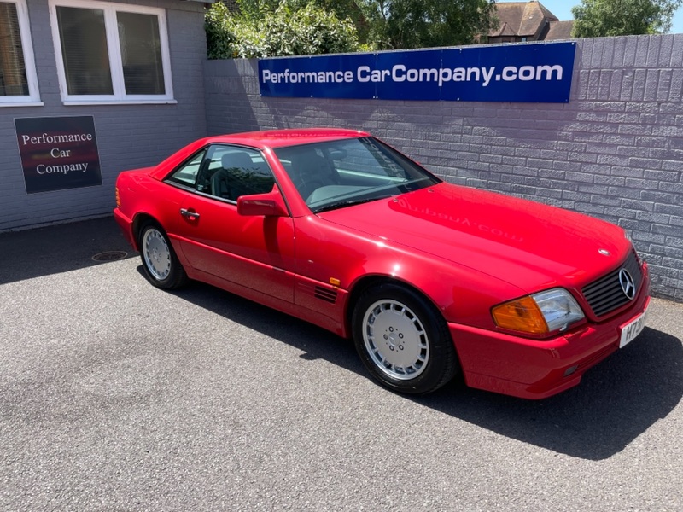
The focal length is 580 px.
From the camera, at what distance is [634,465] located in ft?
9.57

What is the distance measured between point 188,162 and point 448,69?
2994 mm

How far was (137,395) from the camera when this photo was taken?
12.1ft

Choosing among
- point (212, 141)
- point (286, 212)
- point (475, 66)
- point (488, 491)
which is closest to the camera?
point (488, 491)

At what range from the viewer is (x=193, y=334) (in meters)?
4.59

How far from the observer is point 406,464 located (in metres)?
2.97

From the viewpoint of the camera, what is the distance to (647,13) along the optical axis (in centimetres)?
3656

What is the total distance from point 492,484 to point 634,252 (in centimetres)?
203

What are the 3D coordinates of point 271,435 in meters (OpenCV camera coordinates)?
(-0.39, 1.00, 3.24)

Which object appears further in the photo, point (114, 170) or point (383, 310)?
point (114, 170)

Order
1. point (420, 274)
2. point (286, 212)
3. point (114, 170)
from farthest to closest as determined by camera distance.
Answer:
point (114, 170)
point (286, 212)
point (420, 274)

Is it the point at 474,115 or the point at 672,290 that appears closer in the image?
the point at 672,290

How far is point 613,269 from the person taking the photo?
135 inches

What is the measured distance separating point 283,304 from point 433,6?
2241 cm

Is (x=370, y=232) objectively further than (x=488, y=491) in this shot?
Yes

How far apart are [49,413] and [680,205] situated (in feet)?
16.6

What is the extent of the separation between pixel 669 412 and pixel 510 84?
3.58m

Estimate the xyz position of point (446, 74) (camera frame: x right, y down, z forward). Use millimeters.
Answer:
(1140, -1961, 6305)

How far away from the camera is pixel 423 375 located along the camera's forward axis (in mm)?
3434

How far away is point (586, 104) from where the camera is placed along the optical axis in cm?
535

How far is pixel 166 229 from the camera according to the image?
203 inches

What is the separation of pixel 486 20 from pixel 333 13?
17795 mm

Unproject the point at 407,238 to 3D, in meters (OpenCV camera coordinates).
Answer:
(0.40, -0.11, 3.56)
